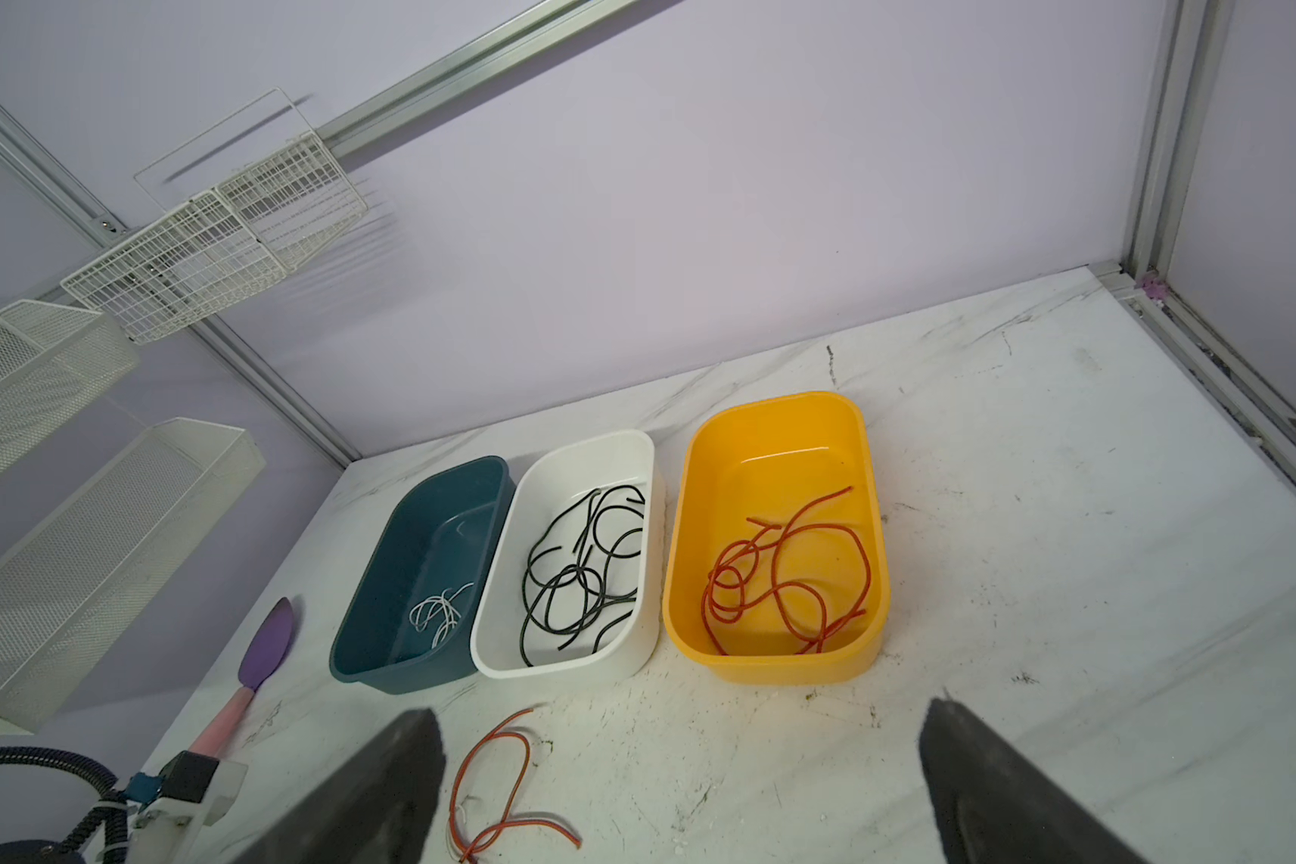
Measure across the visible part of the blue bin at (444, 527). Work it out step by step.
Actual size ≈ 24.7 cm
Edge pixels: (396, 693), (443, 471)
Size in pixels = √((443 - 396)² + (693 - 471)²) = 227 px
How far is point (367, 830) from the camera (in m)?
0.074
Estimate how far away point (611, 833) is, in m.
0.359
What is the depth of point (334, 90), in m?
0.535
